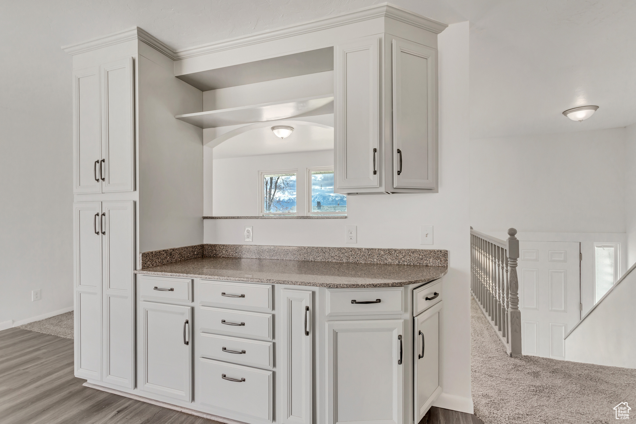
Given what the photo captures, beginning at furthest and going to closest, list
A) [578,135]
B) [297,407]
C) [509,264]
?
[578,135], [509,264], [297,407]

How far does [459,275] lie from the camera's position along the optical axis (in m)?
2.04

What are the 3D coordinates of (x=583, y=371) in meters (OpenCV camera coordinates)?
(2.08, 1.25, 2.51)

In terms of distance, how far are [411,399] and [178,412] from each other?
143 centimetres

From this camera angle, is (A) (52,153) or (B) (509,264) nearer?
(B) (509,264)

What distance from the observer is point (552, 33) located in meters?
2.16

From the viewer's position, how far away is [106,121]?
88.4 inches

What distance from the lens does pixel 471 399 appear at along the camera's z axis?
6.57 ft

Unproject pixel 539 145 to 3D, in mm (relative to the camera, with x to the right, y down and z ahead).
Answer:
(3364, -1012, 4871)

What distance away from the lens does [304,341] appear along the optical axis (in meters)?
1.72

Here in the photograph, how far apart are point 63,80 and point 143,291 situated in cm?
228

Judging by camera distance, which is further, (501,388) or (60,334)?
(60,334)

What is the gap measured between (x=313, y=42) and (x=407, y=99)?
0.73 m

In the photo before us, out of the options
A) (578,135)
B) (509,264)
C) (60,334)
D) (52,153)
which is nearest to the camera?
(509,264)

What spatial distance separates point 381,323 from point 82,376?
2227 mm

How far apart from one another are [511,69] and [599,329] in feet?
10.0

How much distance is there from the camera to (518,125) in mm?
4383

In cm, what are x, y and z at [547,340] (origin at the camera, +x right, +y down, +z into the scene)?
(333, 186, 467)

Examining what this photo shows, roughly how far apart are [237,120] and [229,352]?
66.2 inches

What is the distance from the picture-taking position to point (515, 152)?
4977mm

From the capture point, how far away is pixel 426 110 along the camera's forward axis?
200 cm

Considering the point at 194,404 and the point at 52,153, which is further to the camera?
the point at 52,153

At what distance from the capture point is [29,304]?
12.3 ft
